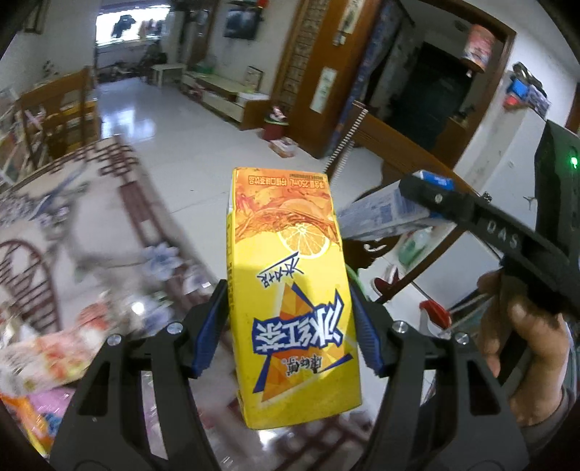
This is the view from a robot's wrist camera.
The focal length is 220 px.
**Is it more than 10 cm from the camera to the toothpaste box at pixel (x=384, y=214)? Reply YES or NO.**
YES

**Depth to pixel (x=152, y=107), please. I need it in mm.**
2353

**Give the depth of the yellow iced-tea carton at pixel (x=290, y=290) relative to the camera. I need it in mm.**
90

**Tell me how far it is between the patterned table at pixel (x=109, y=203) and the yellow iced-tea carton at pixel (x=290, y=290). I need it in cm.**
41.6

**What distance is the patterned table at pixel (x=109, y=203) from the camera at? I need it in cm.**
32.0

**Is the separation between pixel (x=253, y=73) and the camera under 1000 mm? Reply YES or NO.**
NO

